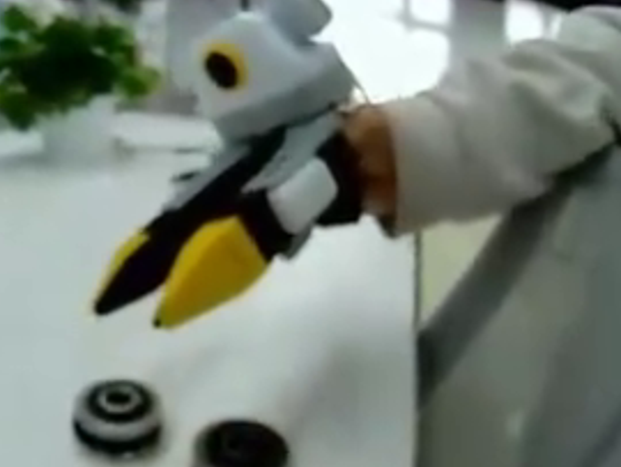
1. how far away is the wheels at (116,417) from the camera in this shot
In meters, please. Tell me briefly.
0.185 meters from the camera.
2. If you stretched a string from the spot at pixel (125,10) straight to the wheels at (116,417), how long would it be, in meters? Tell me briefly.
Roughly 4.411 meters in a straight line.
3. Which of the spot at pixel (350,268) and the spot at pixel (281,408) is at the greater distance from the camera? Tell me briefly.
The spot at pixel (350,268), I'd say.
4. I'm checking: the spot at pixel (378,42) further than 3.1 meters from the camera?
Yes.
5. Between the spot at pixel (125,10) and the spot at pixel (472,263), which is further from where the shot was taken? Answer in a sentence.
The farther one is the spot at pixel (125,10).
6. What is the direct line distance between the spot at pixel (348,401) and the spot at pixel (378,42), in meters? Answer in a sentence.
I get 5.180 meters.
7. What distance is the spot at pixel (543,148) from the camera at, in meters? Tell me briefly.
Around 0.304 meters.
